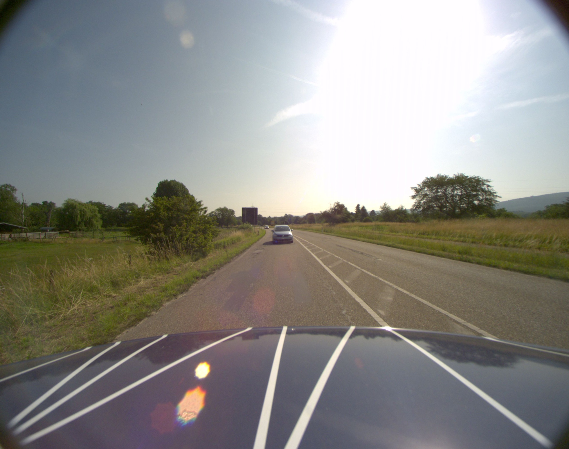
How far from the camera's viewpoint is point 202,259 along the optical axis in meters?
10.9

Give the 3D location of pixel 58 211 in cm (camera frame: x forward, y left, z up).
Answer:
(7437, 8471, 588)

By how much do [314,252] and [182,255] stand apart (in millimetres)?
7154

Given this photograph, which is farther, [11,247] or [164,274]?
[11,247]

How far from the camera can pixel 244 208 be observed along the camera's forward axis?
39742 millimetres

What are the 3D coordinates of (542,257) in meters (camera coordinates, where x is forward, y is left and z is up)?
(7.21, -9.28, -1.12)

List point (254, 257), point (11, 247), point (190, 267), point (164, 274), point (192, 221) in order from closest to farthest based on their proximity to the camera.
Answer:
point (164, 274) → point (190, 267) → point (254, 257) → point (192, 221) → point (11, 247)

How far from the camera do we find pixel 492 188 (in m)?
53.2

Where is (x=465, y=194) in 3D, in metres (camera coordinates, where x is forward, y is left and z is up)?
(52.36, -47.25, 8.36)

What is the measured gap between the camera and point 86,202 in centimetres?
7772

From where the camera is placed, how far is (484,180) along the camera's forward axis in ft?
181

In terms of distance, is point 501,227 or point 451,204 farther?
point 451,204

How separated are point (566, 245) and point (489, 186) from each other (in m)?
59.9

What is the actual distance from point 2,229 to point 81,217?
33.2 meters

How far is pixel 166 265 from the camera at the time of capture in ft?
26.1

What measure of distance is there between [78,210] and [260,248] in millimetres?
93445

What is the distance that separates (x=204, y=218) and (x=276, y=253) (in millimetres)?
5520

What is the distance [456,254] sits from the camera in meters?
9.65

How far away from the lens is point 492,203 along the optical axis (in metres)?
53.7

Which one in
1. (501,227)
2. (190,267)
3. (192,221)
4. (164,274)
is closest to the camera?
(164,274)

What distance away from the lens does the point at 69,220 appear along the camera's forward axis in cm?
7223

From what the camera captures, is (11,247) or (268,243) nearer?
(268,243)

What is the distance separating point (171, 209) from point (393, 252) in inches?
501
